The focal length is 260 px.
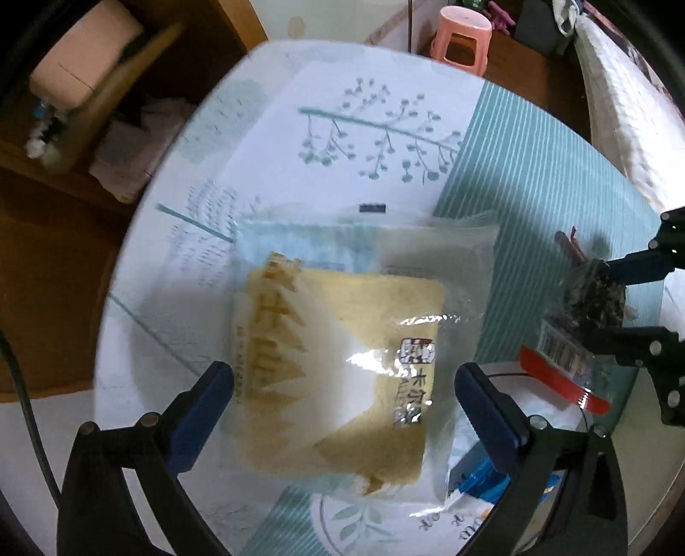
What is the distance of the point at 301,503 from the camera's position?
0.410 feet

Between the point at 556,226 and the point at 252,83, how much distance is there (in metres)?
0.245

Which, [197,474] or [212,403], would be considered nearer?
[212,403]

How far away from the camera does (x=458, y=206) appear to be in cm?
12.6

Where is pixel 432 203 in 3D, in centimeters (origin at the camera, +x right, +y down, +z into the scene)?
(4.9, -4.6, 12.9)

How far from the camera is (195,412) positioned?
70 mm

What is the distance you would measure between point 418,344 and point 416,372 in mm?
11

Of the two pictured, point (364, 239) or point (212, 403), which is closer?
point (212, 403)

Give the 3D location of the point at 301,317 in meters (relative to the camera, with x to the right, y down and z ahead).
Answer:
(-0.016, 0.011, 0.103)

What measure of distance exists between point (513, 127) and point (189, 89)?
1.966 feet

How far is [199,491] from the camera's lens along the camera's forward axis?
5.34 inches

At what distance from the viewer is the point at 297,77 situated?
151 mm

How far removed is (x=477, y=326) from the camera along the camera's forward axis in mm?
119

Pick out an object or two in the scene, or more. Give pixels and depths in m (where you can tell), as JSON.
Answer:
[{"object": "patterned tablecloth", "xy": [385, 141], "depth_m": 0.136}, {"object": "pale bag", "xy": [80, 55]}, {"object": "big yellow cake packet", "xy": [342, 377], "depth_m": 0.099}]

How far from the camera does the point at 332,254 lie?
0.440ft

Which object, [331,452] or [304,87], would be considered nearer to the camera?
[331,452]

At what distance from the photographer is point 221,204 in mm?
148

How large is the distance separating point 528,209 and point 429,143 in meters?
0.071
